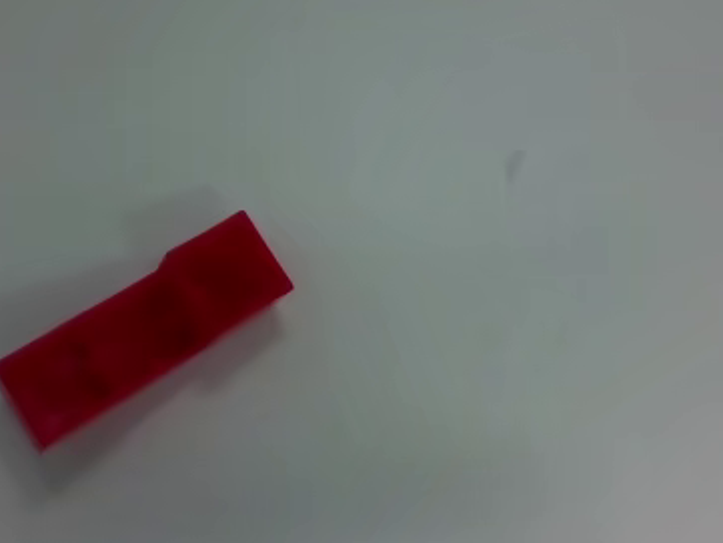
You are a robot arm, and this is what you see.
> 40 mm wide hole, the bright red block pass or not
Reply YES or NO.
YES
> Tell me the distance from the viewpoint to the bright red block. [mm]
The depth at the bright red block is 198 mm.
